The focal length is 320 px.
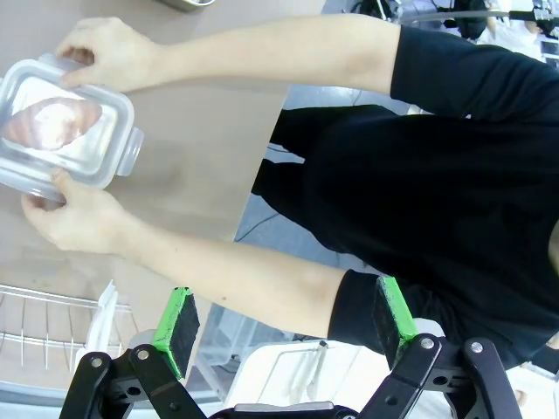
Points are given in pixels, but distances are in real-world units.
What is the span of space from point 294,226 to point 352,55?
64.19 inches

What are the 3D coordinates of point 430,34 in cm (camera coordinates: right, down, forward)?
(17.2, -20.7, 29.2)

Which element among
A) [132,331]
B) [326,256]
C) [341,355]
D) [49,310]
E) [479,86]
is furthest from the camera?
[326,256]

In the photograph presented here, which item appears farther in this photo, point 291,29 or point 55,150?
point 55,150

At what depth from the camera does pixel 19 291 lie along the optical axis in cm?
36.2

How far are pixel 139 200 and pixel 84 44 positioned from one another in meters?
0.252

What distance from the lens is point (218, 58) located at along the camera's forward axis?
311 millimetres

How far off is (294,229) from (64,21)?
170.0 centimetres

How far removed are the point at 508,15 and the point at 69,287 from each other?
2152 mm

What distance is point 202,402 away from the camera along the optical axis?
1.792 metres

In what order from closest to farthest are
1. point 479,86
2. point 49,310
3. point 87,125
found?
point 479,86, point 87,125, point 49,310

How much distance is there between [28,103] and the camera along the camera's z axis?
1.030ft

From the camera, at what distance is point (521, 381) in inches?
76.51

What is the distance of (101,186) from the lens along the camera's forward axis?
366 mm

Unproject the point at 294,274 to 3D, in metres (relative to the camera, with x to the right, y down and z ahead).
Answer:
(0.016, 0.059, 0.321)

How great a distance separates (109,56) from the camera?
0.277 metres

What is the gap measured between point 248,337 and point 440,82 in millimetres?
1798

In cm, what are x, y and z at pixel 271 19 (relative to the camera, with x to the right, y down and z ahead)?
(-1.4, -35.3, 49.5)

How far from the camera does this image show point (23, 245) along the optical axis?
0.356 meters

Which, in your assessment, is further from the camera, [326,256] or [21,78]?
[326,256]

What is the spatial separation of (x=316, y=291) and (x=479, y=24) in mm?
2155

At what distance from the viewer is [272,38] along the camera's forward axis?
30.0 centimetres

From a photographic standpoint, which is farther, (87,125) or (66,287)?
(66,287)
